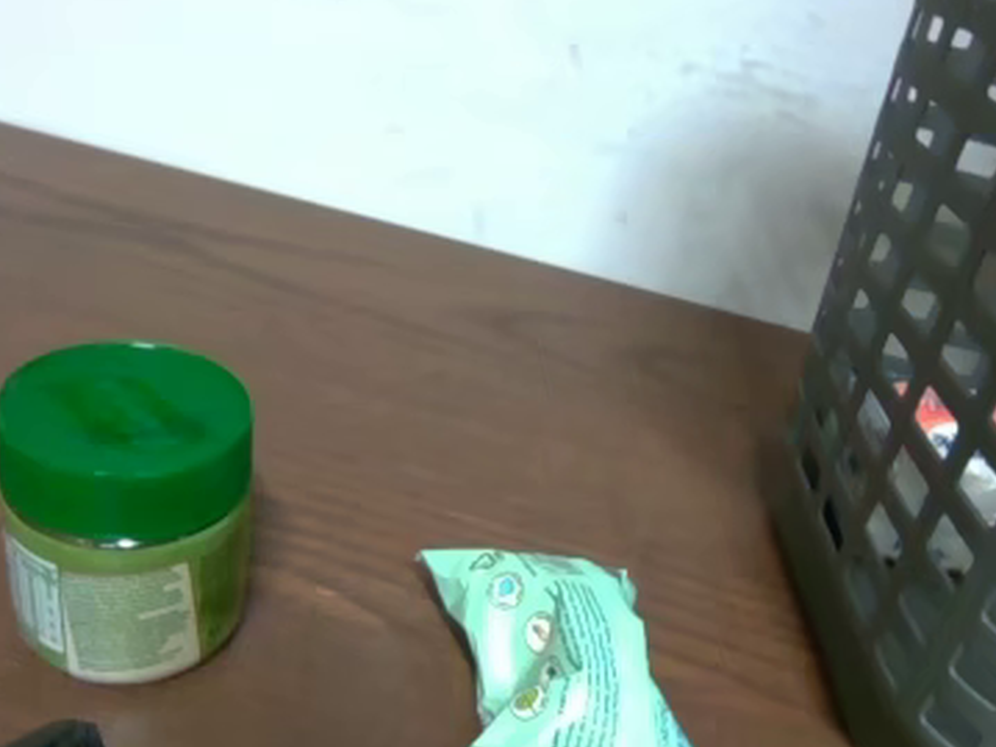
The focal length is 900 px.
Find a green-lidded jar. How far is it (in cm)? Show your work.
Pixel: (123, 412)
Edge pixels: (123, 342), (123, 681)
Apparent size = 681 - 342 = 339 px
Physical size ≈ 9.9 cm
Distance = focal length * physical size / apparent size = 900 * 9.9 / 339 = 26.3 cm
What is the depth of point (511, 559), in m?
0.298
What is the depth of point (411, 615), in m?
0.323
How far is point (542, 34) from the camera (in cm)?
53.2
